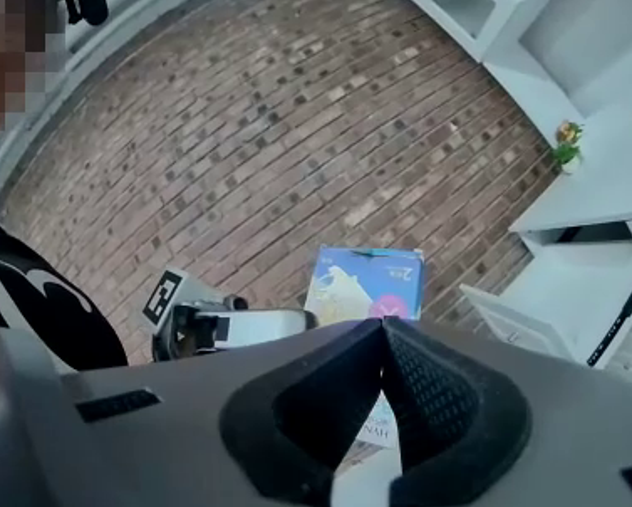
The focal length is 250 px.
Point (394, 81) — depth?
I'd say 771 millimeters.
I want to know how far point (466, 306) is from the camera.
Roughly 768 millimeters.
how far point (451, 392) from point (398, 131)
roughly 882 millimeters
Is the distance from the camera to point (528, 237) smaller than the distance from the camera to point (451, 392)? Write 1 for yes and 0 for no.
0
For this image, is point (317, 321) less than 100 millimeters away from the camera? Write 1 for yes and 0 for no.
0
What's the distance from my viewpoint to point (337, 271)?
Around 211 millimeters.
